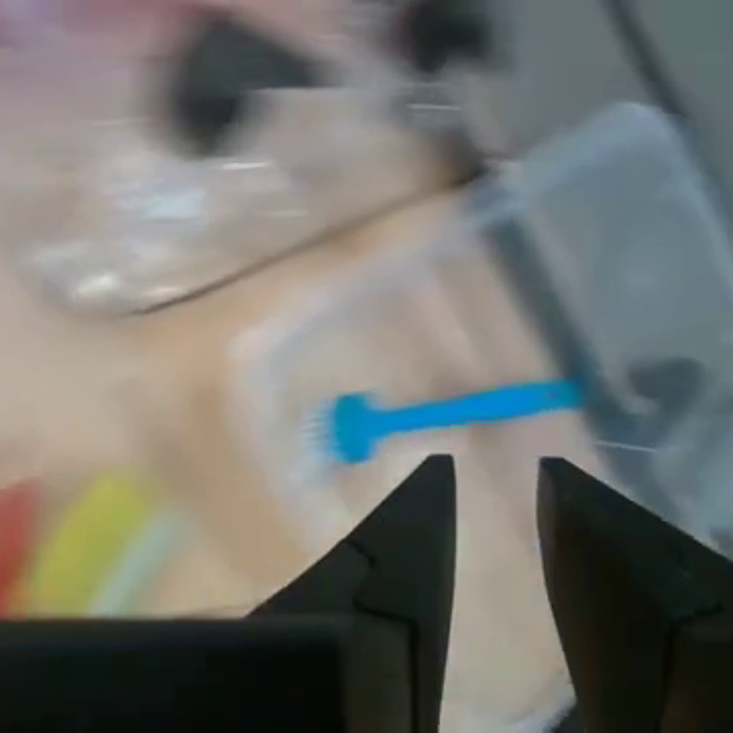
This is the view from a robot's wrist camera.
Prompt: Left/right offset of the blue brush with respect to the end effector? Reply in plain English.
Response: About 0.3 centimeters left, I think.

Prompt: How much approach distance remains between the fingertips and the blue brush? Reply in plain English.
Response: Estimated 28.1 centimeters.

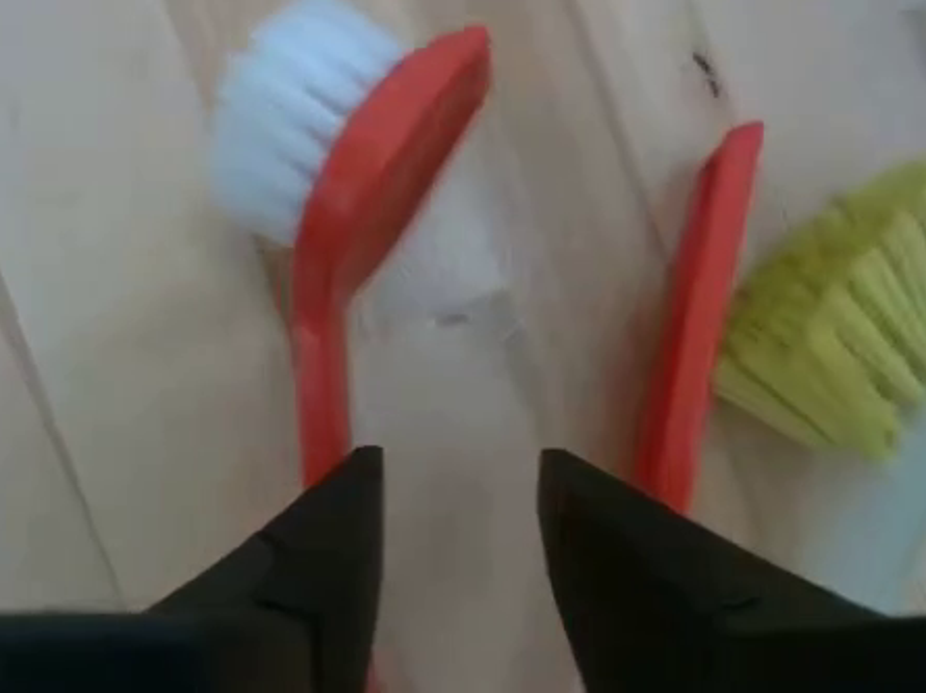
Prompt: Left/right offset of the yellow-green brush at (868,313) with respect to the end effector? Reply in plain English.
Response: About 7.3 centimeters right, I think.

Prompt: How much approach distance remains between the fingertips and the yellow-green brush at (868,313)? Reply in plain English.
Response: Estimated 1.8 centimeters.

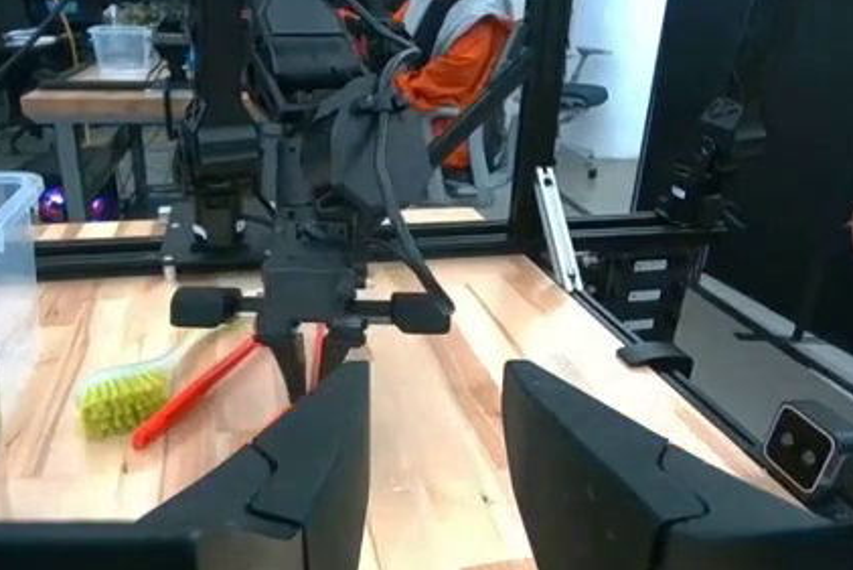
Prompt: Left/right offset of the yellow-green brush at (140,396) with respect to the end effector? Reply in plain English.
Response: About 18.2 centimeters left, I think.

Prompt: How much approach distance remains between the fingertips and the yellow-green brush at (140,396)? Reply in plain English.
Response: Estimated 31.3 centimeters.

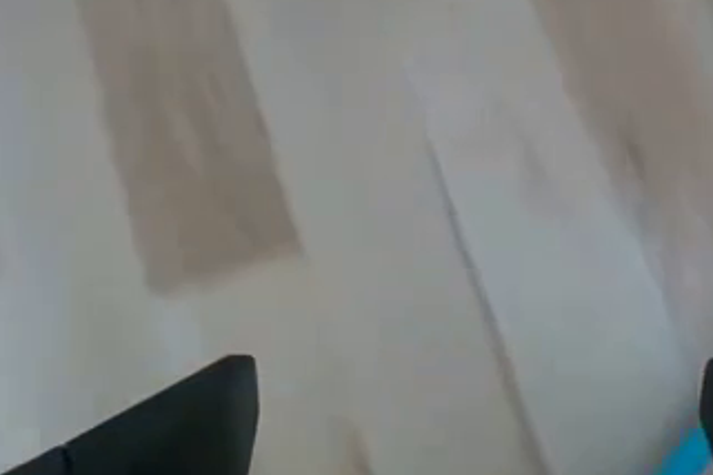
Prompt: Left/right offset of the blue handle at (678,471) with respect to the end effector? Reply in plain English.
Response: About 5.8 centimeters right, I think.

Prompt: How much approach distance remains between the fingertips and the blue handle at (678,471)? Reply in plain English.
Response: Estimated 6.0 centimeters.

